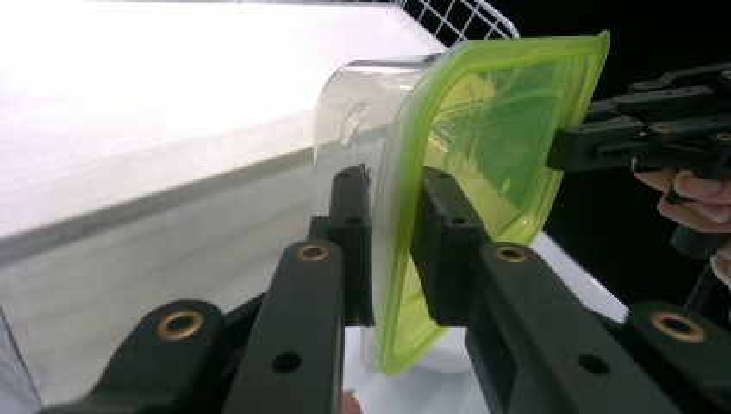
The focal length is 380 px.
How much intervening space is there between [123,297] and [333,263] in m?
0.301

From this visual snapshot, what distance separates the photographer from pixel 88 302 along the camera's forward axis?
287mm

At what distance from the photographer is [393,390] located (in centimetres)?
35.3

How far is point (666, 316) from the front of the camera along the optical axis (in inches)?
2.46

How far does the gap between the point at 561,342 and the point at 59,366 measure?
0.328 metres

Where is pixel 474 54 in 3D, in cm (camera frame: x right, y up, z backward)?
(3.0, 4.2, -10.3)

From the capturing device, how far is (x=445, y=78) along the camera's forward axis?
0.095 m

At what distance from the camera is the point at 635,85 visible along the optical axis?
223 mm

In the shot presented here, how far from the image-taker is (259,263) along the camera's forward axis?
14.29 inches

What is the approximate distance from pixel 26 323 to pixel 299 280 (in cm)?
31.0

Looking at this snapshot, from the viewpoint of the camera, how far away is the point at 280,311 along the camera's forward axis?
6.0 centimetres

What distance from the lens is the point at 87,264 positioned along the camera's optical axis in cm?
30.3

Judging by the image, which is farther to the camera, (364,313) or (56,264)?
(56,264)

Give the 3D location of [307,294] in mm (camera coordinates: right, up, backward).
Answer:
(-10, -15, -64)

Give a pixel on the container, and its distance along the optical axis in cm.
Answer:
[483,130], 18.0 cm

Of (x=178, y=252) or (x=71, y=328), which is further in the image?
(x=178, y=252)

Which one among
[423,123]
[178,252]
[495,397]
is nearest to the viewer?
[495,397]

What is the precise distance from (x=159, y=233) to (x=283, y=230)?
116mm
